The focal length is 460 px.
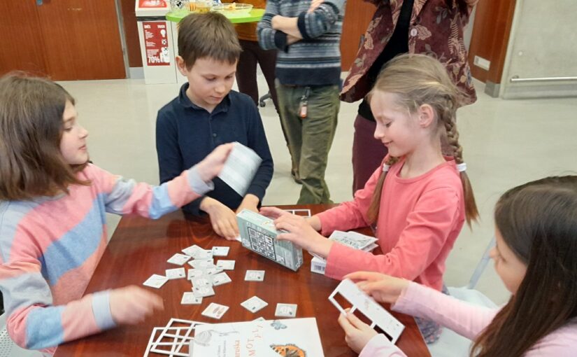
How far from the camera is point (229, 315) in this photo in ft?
3.48

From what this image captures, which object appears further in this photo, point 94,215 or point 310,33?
point 310,33

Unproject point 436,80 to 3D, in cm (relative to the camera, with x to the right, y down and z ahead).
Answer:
(41, -27, 130)

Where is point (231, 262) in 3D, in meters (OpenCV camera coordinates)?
(-0.15, 0.23, 1.25)

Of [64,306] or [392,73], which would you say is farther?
[392,73]

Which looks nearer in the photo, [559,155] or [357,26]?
[559,155]

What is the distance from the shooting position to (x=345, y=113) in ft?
15.6

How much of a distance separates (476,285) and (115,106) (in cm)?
403

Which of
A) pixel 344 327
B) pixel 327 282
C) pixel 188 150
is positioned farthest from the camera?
pixel 188 150

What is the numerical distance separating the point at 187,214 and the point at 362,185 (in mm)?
880

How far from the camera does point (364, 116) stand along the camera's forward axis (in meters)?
2.00

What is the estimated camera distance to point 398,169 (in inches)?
55.5

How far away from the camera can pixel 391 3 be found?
180cm

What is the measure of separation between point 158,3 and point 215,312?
4910mm

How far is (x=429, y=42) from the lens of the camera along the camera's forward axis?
1778mm

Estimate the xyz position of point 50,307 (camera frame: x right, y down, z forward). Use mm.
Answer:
(-532, 288, 1036)

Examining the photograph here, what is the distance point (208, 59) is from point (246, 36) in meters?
1.76

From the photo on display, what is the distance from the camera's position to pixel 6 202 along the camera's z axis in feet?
3.77

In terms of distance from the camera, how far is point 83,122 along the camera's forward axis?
4.52m

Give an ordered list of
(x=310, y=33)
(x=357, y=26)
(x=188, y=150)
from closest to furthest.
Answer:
(x=188, y=150) → (x=310, y=33) → (x=357, y=26)

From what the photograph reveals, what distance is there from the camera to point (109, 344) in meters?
0.99

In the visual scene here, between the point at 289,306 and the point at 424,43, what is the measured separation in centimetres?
119

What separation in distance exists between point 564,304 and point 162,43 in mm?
5273
